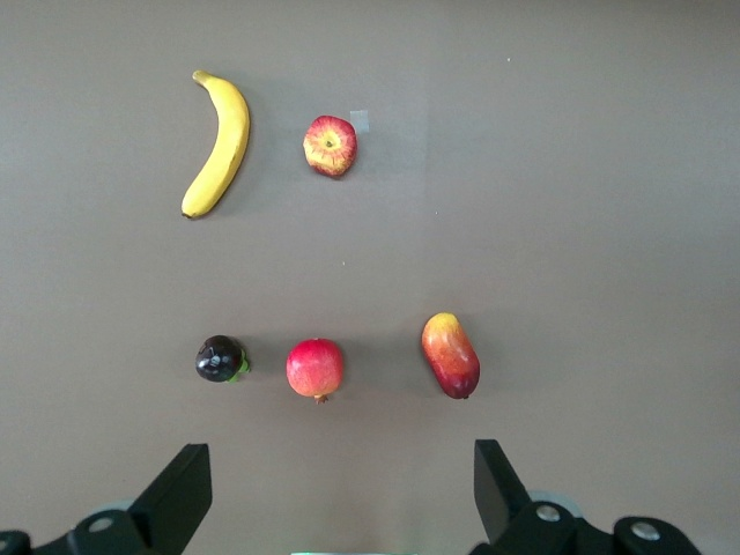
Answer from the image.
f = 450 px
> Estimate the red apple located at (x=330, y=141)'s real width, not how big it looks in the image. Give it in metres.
0.064 m
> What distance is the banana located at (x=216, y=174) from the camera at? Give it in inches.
22.9 in
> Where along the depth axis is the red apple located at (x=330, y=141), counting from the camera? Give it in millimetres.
555 mm
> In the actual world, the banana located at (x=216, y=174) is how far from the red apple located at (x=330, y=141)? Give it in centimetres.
15.6 cm
